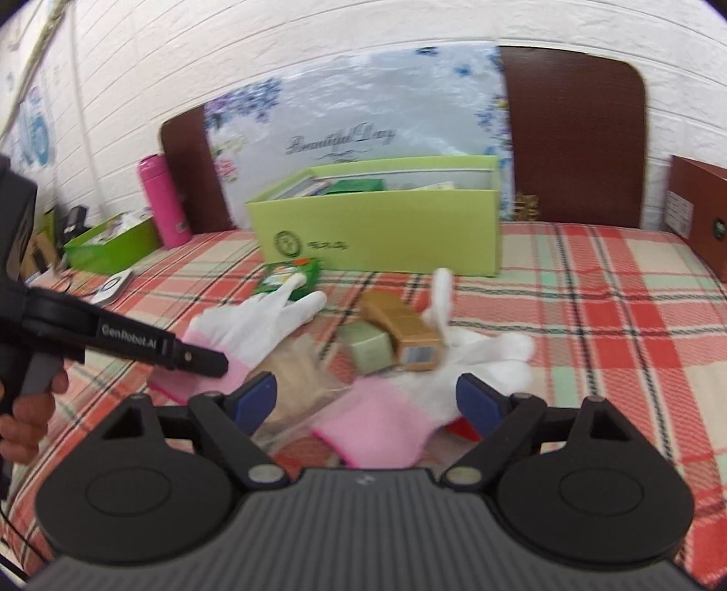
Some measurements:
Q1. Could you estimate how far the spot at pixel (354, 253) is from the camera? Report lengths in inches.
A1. 13.9

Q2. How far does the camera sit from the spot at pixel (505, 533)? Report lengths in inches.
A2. 1.6

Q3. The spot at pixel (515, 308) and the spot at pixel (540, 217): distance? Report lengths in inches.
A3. 8.6

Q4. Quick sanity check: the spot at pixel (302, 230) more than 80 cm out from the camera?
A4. no

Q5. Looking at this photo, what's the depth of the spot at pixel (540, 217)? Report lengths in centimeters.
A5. 41.6

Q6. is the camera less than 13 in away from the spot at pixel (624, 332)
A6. yes

